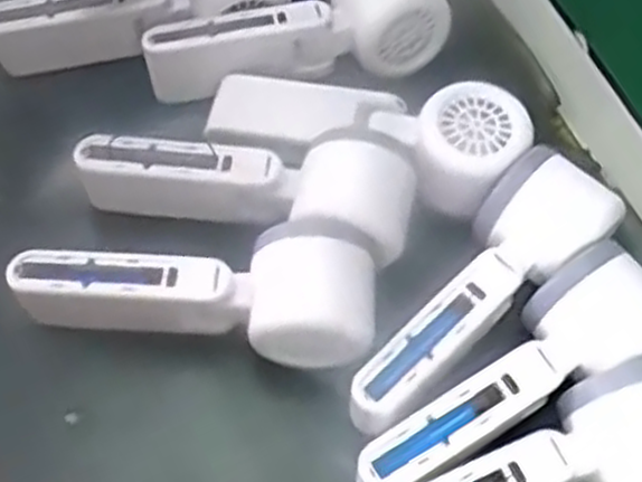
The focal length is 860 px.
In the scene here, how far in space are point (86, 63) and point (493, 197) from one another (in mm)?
243

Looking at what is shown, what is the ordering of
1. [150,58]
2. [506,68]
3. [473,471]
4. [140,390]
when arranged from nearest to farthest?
[473,471] → [140,390] → [150,58] → [506,68]

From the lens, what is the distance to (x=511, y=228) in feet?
1.353

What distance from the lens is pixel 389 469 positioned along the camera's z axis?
360mm

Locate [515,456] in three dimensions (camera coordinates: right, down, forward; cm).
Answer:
(8.1, 9.0, 35.8)

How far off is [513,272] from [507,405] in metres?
0.066

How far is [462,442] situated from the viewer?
363 mm

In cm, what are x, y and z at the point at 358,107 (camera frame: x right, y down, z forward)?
(1.9, -6.9, 44.6)

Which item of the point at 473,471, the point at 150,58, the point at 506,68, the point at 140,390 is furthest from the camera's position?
the point at 506,68

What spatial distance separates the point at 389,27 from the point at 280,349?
190 millimetres

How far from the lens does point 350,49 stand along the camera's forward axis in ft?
1.583

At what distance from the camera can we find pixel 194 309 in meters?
0.391

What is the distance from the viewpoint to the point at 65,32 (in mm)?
466

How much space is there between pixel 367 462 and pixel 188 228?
0.162 m

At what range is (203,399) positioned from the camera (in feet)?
1.299

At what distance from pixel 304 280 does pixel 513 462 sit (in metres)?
0.118

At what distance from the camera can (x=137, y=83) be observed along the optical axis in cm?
48.6

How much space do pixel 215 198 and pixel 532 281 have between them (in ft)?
0.526

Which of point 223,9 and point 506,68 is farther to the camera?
point 506,68

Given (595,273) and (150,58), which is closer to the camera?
(595,273)

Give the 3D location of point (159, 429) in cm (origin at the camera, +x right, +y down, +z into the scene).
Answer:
(-7.4, 8.6, 39.0)

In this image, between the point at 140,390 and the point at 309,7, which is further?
the point at 309,7

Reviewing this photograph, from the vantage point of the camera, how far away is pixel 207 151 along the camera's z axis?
421 millimetres
